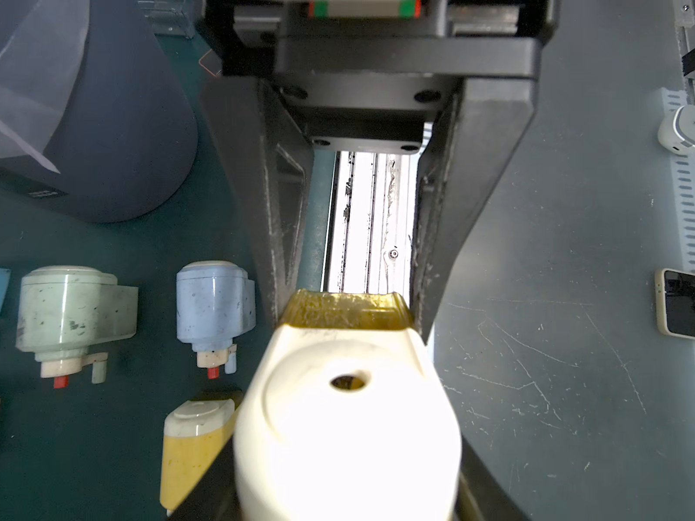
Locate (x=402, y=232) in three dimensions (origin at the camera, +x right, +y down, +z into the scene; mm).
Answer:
(66, -32, 355)

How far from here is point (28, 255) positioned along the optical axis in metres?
0.312

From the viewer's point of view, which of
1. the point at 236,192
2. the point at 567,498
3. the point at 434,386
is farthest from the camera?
the point at 567,498

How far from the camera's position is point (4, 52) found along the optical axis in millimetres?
129

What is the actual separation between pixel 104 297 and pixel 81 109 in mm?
153

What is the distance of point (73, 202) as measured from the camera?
255 mm

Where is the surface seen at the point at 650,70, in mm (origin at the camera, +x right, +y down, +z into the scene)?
(448, -263, 428)

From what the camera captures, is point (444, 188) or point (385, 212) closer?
point (444, 188)

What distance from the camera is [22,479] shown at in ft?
0.930

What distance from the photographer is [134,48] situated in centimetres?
20.3

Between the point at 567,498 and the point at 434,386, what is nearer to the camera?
the point at 434,386

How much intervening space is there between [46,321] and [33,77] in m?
0.172

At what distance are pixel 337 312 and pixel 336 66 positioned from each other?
6.1 centimetres

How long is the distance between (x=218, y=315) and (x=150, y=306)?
13.0 cm

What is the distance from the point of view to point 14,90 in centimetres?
14.0

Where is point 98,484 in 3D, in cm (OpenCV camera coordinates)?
(-24.4, 20.6, 28.9)

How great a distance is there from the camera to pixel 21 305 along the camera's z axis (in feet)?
0.750

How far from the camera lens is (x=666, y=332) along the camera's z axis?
1.186ft

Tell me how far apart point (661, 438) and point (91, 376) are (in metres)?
0.637

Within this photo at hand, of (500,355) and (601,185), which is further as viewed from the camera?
(601,185)

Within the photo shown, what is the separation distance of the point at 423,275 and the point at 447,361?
282 mm

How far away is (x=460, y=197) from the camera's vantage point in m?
0.081

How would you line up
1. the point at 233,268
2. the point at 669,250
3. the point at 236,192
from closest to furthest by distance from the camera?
the point at 236,192
the point at 233,268
the point at 669,250
